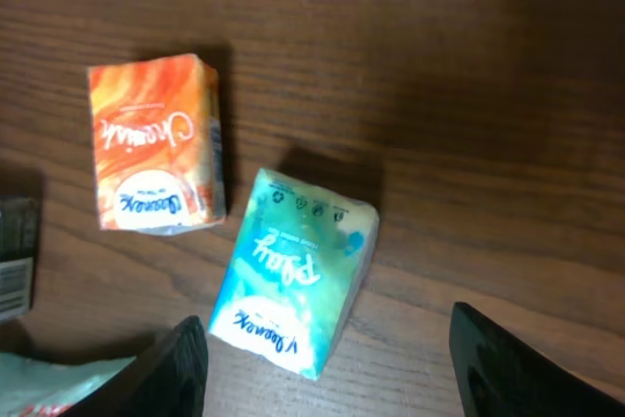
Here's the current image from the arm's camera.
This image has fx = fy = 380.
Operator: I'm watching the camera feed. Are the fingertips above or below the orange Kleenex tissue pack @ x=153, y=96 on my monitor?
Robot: Below.
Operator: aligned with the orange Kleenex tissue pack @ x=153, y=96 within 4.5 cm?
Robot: No
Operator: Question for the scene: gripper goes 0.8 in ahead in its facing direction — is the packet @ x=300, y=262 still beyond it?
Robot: Yes
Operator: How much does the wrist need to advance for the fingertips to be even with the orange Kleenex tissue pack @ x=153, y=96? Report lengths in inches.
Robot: Roughly 3.5 in.
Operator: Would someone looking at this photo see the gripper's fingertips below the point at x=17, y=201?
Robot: Yes.
